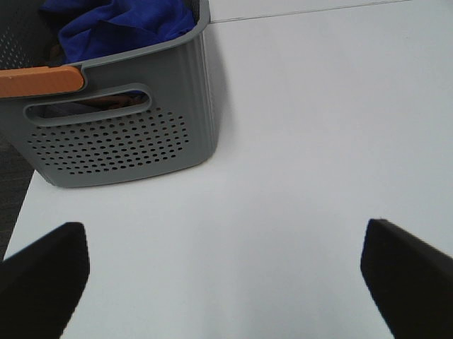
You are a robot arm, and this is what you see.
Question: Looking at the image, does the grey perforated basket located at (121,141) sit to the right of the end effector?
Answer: No.

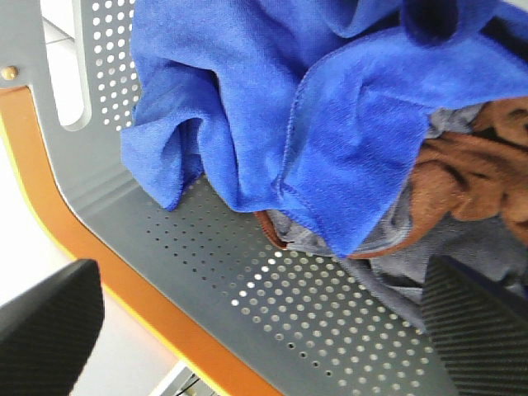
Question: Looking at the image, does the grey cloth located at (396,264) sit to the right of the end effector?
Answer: Yes.

